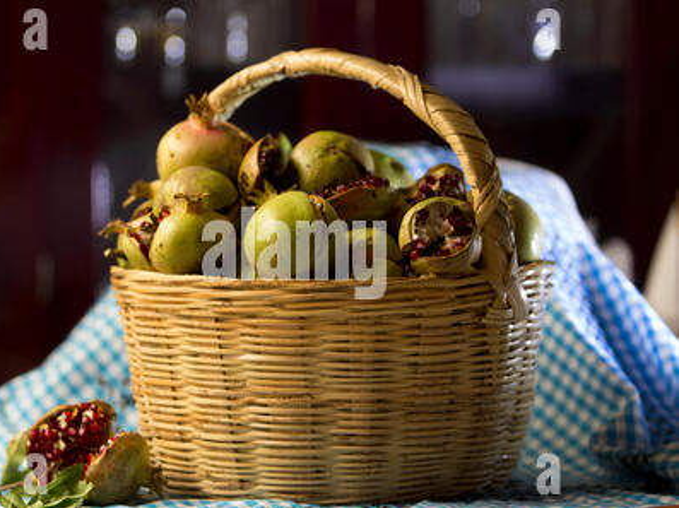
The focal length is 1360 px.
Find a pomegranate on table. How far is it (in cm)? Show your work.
Position in the image: (93, 450)
Endpoints: (41, 418), (147, 484)
Span in pixels = sqrt((147 - 41)**2 + (484 - 418)**2) = 125 px
Real span ~ 9.6 cm
Depth = focal length * real span / span in pixels = 1360 * 9.6 / 125 = 104.4 cm
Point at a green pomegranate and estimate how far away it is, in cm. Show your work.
Position in the image: (202, 142)
Endpoints: (158, 147), (252, 139)
Span in pixels = sqrt((252 - 158)**2 + (147 - 139)**2) = 94 px
Real span ~ 7.3 cm
Depth = focal length * real span / span in pixels = 1360 * 7.3 / 94 = 105.6 cm
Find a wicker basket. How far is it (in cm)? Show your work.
Position in the image: (339, 351)
Endpoints: (144, 433), (548, 265)
Span in pixels = sqrt((548 - 144)**2 + (433 - 265)**2) = 438 px
Real span ~ 31.3 cm
Depth = focal length * real span / span in pixels = 1360 * 31.3 / 438 = 97.2 cm
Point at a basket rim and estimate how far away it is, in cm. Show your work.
Position in the image: (312, 281)
Endpoints: (113, 274), (555, 267)
Span in pixels = sqrt((555 - 113)**2 + (274 - 267)**2) = 442 px
Real span ~ 31.1 cm
Depth = focal length * real span / span in pixels = 1360 * 31.1 / 442 = 95.7 cm
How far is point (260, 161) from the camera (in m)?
1.022
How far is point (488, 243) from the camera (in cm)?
94.4
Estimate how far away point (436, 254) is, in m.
0.954
